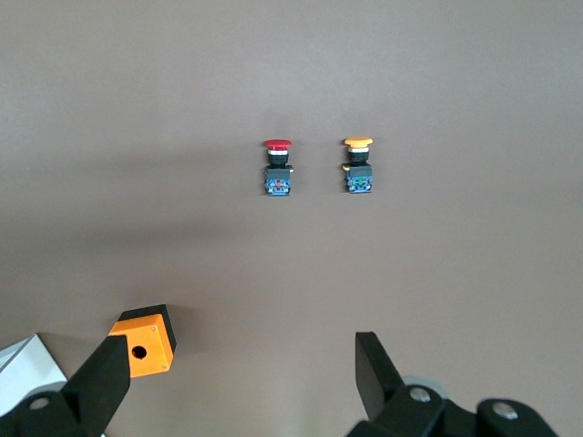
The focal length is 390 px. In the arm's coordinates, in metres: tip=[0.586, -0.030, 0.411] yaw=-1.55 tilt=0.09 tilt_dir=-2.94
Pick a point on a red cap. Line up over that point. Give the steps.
Red cap: at (275, 144)
Going straight down, the gripper lands at: (252, 183)
Error right in the image ≈ 0.033 m
Error up in the image ≈ 0.058 m
Image right, in the arm's axes = (cos(yaw), sin(yaw)) = (cos(-1.55), sin(-1.55)) = (0.021, -1.000)
Image up, in the arm's axes = (-sin(yaw), cos(yaw)) = (1.000, 0.021)
Move = error right · image right + error up · image up = 0.033 · (0.021, -1.000) + 0.058 · (1.000, 0.021) = (0.059, -0.032) m
New position = tip + move = (0.586, -0.030) + (0.059, -0.032) = (0.645, -0.062) m
Length of the move = √(0.059² + (-0.032)²) = 0.067 m
Lined up to begin with (within 0.02 m)? 0.067 ≥ 0.02, so no
